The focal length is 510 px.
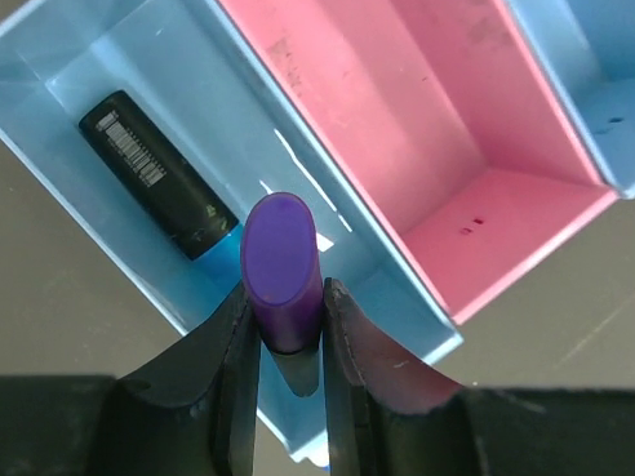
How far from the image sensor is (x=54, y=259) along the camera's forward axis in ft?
0.71

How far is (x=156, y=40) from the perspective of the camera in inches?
7.99

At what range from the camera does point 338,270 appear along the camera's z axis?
9.54 inches

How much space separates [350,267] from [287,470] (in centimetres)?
11.5

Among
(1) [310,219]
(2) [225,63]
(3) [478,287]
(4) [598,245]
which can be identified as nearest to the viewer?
(1) [310,219]

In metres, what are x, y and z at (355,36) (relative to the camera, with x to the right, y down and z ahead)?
(0.017, -0.089, 0.222)

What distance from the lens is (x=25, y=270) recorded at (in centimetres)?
21.4

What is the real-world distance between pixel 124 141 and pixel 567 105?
16.5cm

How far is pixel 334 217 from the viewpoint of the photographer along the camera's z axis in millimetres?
237

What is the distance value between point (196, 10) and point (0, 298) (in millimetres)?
151

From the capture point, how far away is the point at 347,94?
0.23 metres

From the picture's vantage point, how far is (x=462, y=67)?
0.21 metres

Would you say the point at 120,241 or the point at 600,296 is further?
the point at 600,296

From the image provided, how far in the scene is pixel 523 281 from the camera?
10.81 inches

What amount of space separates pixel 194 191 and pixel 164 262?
0.04 metres

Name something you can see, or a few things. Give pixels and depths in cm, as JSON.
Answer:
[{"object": "pink bin", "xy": [386, 84], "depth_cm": 23.0}, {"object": "black marker", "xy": [152, 174], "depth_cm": 20.3}]

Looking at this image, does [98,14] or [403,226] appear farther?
[403,226]

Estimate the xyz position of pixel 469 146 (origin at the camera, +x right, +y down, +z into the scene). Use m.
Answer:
(0.073, -0.044, 0.245)
